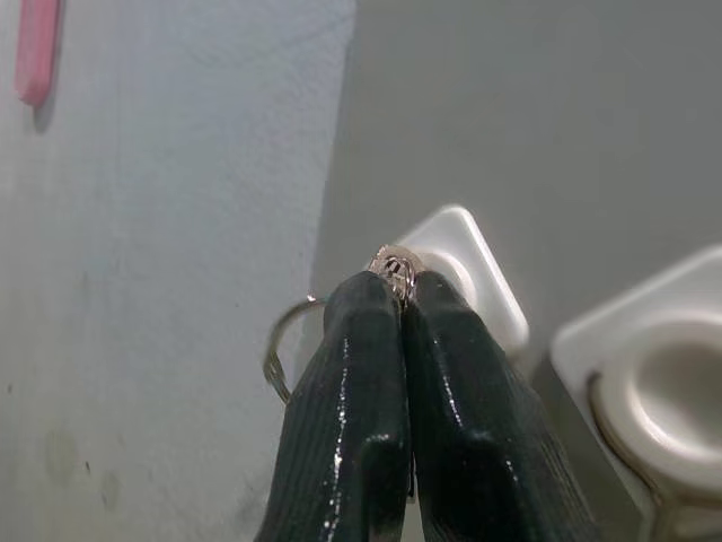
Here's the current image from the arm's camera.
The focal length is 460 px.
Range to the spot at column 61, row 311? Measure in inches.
14.7 inches
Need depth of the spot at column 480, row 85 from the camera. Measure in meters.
0.125 meters
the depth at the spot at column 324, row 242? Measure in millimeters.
167 millimeters
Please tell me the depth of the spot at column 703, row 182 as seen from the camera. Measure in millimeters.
89 millimeters
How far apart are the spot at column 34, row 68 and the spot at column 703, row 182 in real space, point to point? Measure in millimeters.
528 millimeters
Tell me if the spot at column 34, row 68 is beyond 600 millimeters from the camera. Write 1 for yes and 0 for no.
0
